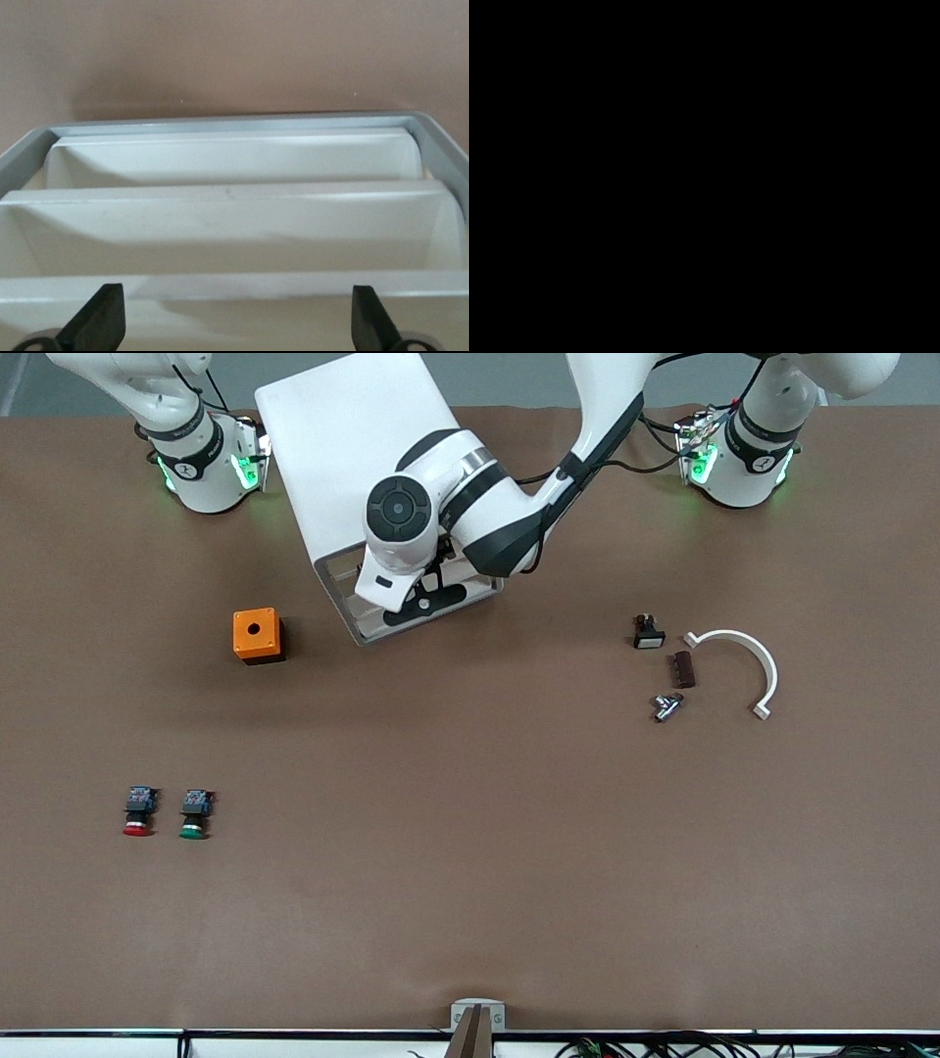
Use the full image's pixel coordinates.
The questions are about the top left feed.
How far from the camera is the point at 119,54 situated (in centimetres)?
27.0

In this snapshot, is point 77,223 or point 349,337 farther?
point 77,223

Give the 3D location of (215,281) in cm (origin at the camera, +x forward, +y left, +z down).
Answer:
(15.8, 0.7, 4.2)

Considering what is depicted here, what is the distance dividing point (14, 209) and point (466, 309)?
22.9cm

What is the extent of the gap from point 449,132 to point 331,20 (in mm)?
122

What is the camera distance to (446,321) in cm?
15.2

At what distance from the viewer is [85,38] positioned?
0.873 ft

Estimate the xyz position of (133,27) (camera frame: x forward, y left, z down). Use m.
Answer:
(0.258, 0.067, -0.099)

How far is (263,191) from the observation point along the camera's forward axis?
8.35 inches

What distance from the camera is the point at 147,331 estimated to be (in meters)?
0.17

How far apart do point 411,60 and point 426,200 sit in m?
0.10

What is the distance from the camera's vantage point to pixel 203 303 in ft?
0.51

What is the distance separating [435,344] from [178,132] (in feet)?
0.65

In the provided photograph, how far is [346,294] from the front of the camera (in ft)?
0.48

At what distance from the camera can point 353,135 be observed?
0.26 meters

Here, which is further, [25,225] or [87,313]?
[25,225]

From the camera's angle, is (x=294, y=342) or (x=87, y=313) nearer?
(x=87, y=313)

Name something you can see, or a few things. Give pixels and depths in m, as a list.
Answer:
- drawer [240,288]: 0.154 m
